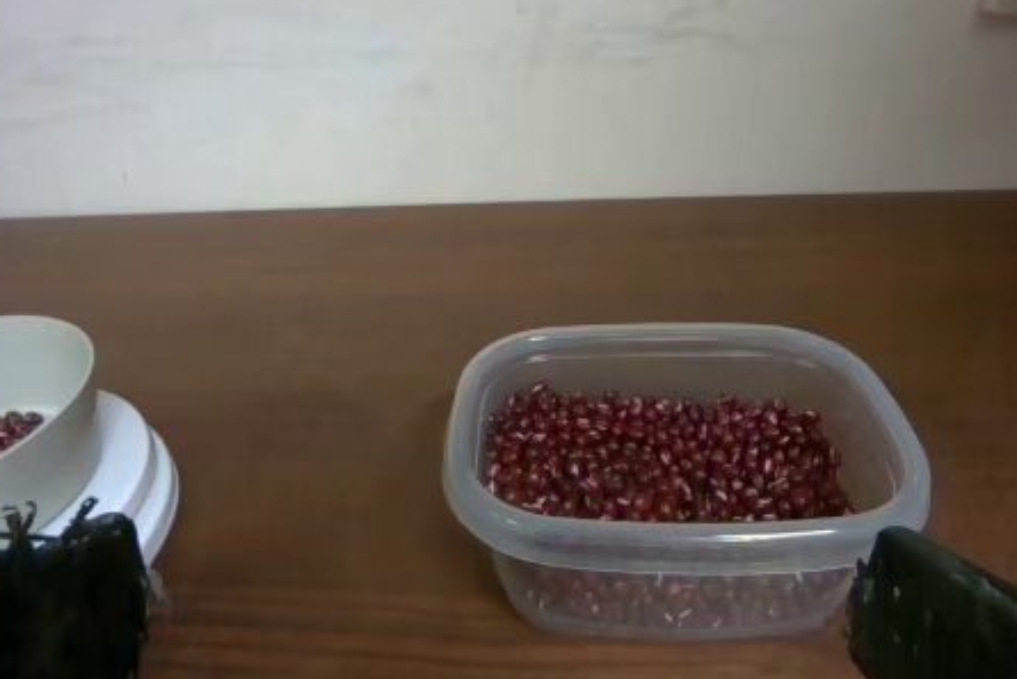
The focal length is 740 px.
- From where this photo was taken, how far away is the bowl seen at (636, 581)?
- ~23.8 cm.
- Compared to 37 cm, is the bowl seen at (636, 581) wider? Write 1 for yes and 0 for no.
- 0
